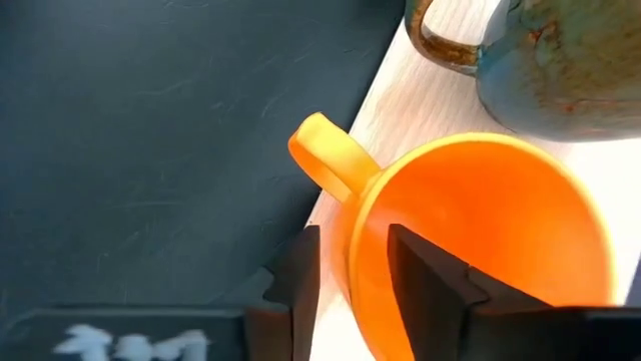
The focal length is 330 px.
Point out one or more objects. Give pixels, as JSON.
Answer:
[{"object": "handle", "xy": [326, 150]}]

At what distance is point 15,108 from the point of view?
0.723 ft

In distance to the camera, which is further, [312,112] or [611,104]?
[312,112]

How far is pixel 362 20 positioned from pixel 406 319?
236mm

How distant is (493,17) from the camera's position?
16.1 centimetres

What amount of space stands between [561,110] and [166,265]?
0.782 feet

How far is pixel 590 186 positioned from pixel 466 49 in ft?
0.415

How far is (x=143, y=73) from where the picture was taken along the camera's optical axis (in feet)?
0.765

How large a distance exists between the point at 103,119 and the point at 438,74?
0.230 meters

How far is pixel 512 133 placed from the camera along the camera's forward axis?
202mm

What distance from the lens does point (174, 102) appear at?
0.764ft

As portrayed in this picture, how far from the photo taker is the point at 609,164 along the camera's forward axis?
20.7cm

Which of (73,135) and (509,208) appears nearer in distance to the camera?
(509,208)

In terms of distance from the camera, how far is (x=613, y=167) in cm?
20.7

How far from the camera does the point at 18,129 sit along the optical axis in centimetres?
21.9

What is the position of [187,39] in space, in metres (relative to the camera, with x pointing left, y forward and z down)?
(0.099, 0.240, -0.105)

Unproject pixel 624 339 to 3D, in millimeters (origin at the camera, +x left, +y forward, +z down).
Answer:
(-33, 35, 17)
